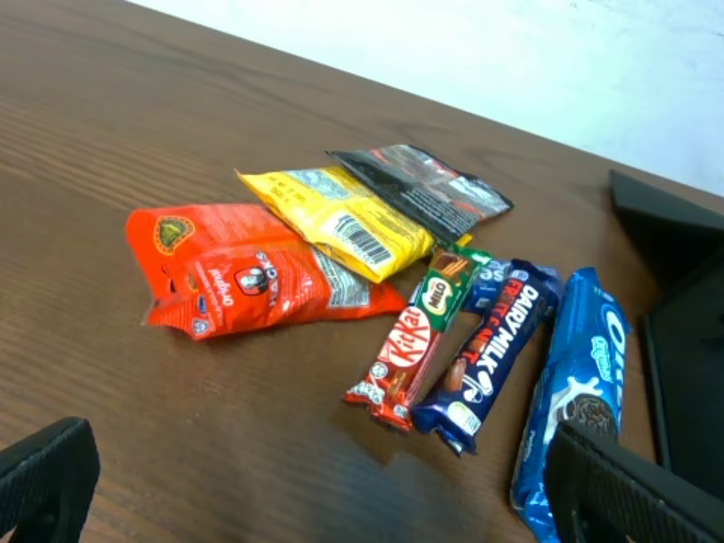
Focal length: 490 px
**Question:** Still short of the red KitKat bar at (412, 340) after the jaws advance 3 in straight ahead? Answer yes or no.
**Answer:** yes

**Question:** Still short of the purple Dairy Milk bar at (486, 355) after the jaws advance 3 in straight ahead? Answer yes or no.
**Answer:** yes

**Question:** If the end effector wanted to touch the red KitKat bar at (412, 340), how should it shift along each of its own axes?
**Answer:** 2.1 in right / 3.2 in down / 6.2 in forward

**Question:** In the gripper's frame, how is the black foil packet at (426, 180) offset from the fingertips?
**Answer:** 3.5 in right / 1.5 in down / 12.8 in forward

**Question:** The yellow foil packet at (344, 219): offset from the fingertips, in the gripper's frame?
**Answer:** 0.6 in right / 1.0 in down / 7.9 in forward

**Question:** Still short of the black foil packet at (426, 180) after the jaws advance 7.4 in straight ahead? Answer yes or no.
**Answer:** yes

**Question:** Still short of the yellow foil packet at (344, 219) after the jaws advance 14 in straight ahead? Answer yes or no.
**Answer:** no

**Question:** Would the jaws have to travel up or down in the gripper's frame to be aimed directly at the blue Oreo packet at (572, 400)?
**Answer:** down

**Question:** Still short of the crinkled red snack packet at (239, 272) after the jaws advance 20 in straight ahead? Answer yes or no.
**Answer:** no

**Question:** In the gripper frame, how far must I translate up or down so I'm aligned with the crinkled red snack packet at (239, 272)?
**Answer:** 1.6 in down

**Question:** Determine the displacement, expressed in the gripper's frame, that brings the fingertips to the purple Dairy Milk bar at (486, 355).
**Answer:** 3.7 in right / 3.5 in down / 6.1 in forward

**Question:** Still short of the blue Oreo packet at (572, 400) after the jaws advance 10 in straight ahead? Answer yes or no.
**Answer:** no

